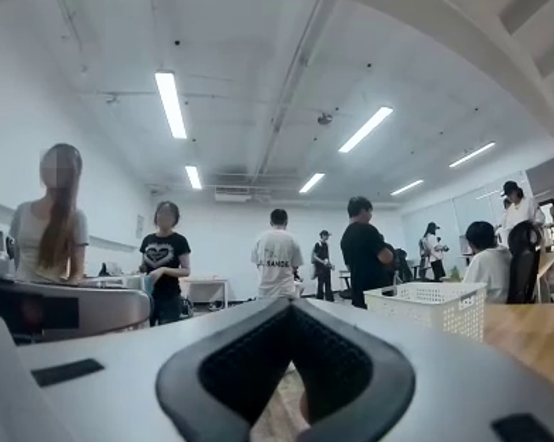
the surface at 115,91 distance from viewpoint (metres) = 2.329
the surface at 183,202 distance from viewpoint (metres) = 5.726
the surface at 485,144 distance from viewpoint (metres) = 2.958
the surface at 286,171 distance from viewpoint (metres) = 5.880
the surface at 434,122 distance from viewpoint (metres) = 3.489
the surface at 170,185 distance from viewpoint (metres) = 5.304
